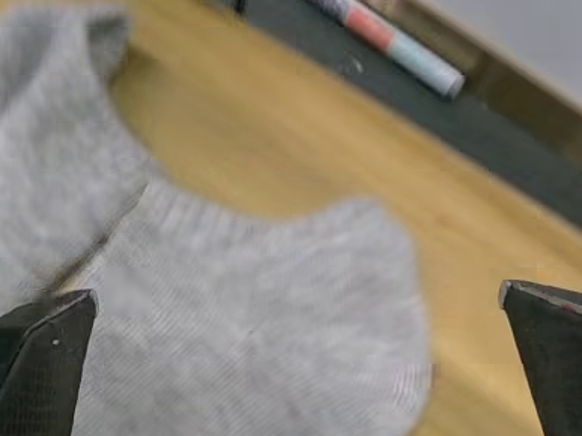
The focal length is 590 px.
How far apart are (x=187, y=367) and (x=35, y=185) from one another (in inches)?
2.70

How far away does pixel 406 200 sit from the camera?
192mm

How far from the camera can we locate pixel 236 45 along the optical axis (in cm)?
21.4

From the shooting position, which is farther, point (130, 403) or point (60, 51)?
point (60, 51)

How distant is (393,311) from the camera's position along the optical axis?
0.164m

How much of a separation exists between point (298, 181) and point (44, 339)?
12.0 cm

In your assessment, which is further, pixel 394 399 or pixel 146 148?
pixel 146 148

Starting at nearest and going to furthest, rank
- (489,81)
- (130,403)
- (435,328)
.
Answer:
(130,403)
(435,328)
(489,81)

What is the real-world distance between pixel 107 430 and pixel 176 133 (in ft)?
0.313

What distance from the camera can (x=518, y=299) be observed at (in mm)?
105

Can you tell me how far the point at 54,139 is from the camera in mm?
172

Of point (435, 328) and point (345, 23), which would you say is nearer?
point (435, 328)

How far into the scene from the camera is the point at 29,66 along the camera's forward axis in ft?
0.606

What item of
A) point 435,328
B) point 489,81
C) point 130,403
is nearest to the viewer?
point 130,403

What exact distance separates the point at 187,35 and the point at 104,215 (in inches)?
3.19

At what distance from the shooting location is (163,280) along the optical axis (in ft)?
0.528

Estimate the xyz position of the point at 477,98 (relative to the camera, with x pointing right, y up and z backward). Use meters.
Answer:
(0.326, 0.209, -1.065)

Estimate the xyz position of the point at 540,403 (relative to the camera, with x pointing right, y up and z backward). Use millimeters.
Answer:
(40, -30, -97)

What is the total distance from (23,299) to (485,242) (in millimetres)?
138

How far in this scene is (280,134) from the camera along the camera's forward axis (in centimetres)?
19.8

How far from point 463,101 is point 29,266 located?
1.000 m

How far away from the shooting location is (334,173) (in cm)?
19.4

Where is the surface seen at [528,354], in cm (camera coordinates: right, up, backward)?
(4.0, -2.3, -10.2)
